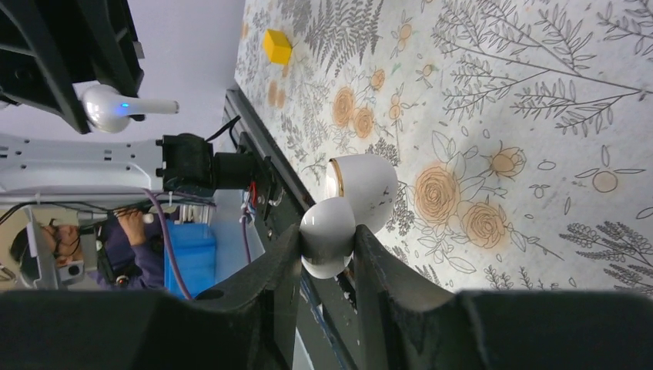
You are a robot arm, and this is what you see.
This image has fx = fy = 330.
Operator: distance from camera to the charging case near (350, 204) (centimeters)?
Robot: 13.9
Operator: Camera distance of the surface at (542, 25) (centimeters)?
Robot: 16.8
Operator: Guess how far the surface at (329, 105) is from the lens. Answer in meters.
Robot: 0.359
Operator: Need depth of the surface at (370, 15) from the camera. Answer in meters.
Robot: 0.295
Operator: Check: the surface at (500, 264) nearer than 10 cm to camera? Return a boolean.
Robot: false
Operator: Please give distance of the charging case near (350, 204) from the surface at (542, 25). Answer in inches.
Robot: 5.4
